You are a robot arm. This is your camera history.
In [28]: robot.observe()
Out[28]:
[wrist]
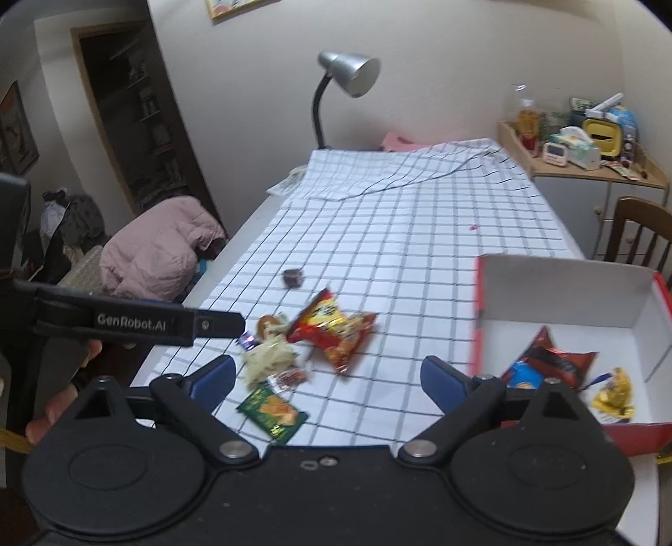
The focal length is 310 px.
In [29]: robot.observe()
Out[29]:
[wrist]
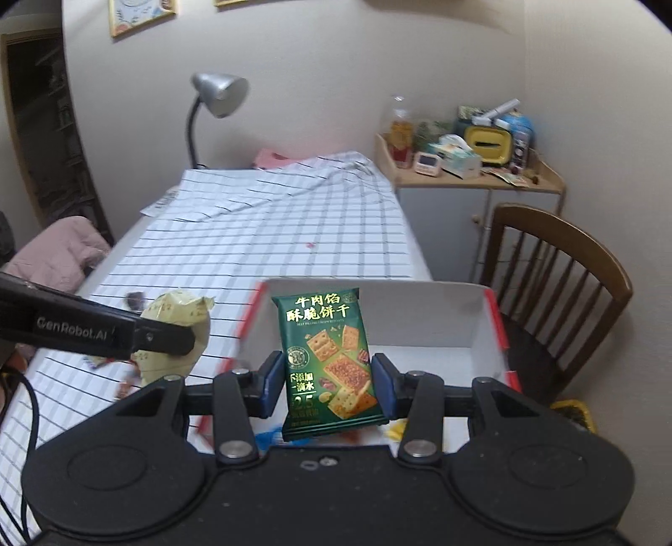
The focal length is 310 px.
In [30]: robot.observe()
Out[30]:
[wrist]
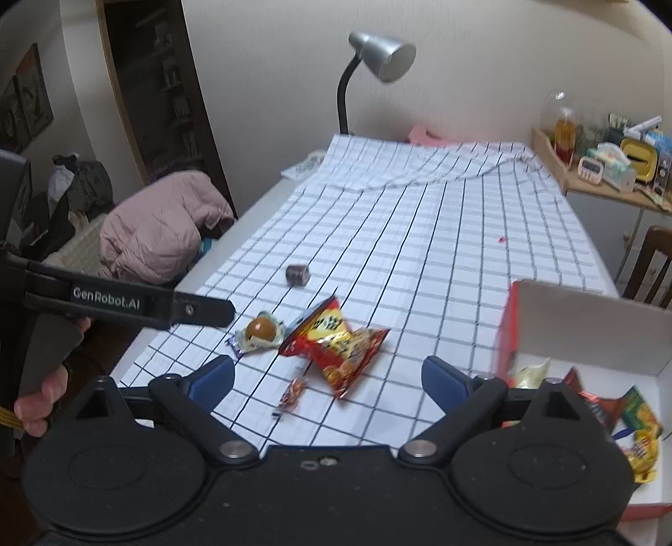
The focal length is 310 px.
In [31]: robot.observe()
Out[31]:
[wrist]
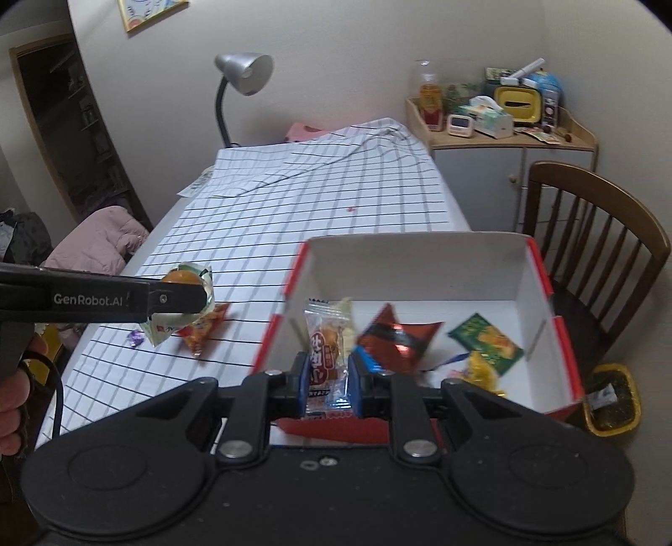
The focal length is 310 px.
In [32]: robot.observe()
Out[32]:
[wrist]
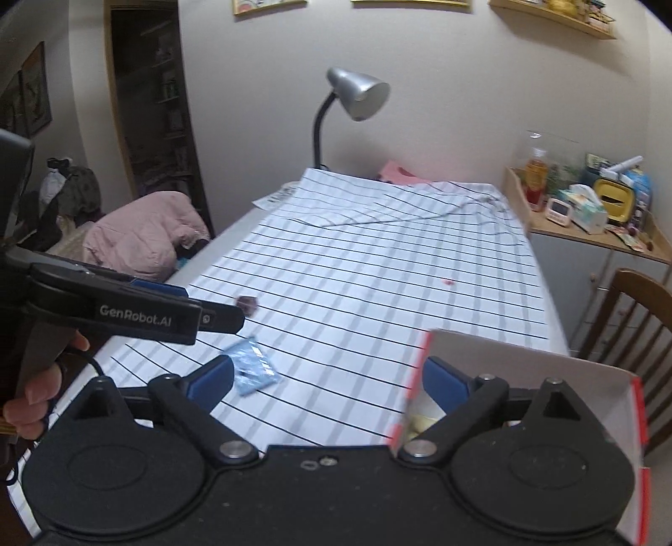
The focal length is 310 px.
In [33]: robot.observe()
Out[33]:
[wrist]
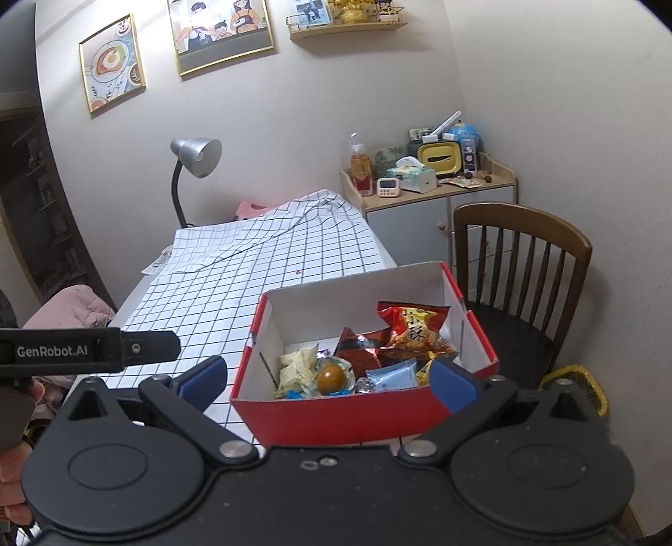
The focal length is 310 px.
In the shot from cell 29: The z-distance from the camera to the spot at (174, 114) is 37.3 in.
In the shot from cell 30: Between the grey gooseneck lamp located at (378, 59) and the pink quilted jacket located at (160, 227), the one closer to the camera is the grey gooseneck lamp.
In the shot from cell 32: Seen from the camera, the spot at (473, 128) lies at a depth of 34.0 in.
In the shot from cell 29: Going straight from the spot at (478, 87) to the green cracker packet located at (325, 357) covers 47.2 in.
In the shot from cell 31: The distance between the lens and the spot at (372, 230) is 21.9 in.
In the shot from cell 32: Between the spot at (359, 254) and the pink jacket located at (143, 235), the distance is 32.3 in.
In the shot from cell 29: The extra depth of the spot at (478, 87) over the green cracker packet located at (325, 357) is 29.2 in.
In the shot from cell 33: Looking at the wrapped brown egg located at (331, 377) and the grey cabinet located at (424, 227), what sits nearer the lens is the wrapped brown egg.
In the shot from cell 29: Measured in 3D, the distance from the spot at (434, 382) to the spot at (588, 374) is 40.3 in.
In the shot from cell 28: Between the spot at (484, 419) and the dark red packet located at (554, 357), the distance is 11.5 in.
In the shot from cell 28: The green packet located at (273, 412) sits 13.9 in from the camera.
